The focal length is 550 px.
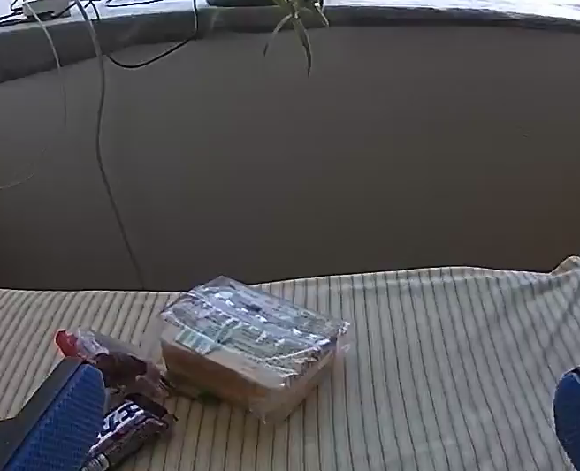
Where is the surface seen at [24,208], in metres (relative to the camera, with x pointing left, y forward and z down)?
(0.425, 0.797, -0.038)

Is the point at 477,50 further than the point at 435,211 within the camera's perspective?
No

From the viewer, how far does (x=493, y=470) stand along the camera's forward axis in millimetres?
283

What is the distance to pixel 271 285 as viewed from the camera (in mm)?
460

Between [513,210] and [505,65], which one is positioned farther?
[513,210]

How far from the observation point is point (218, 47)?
2.257 ft

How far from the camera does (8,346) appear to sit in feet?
1.287

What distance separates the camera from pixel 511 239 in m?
0.847

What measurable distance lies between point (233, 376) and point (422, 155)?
0.535 m

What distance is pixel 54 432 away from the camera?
8.6 cm

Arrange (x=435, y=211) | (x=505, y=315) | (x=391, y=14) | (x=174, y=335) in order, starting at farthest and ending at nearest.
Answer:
(x=435, y=211) > (x=391, y=14) > (x=505, y=315) > (x=174, y=335)

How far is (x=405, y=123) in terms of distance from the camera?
0.746m

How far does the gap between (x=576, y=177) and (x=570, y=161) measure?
34 millimetres

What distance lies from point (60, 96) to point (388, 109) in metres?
0.468

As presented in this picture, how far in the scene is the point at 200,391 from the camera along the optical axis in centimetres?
35.4

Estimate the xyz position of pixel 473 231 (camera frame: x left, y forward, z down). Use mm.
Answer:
(-292, 836, -4)

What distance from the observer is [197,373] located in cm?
34.8

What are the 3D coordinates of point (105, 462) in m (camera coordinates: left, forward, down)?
(0.110, 0.289, 0.134)

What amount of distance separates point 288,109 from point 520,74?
1.117 feet

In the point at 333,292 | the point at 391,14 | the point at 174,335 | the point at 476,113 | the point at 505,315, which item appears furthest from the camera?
the point at 476,113

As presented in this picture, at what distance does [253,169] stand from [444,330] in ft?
1.439

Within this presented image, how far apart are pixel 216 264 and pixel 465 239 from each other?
396 millimetres

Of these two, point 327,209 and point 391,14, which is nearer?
point 391,14
